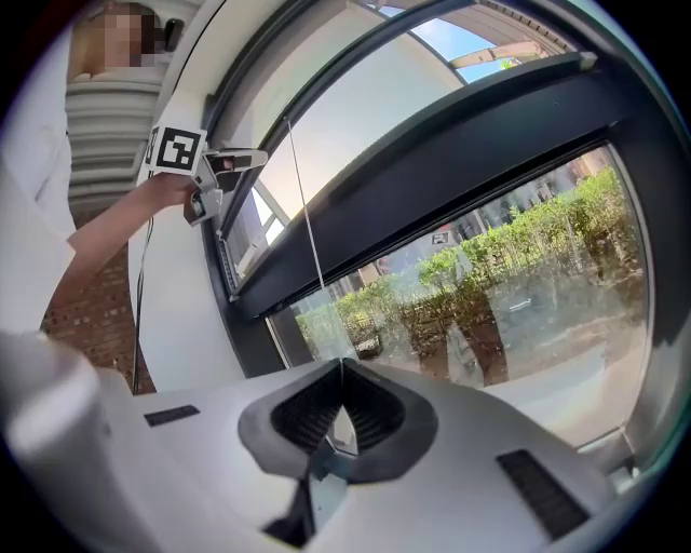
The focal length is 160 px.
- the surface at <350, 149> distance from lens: 45.5 cm
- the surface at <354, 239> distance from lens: 18.7 cm
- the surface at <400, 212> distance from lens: 15.4 cm
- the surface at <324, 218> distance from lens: 20.1 cm
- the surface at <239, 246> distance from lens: 49.0 cm
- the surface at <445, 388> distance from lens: 6.3 cm
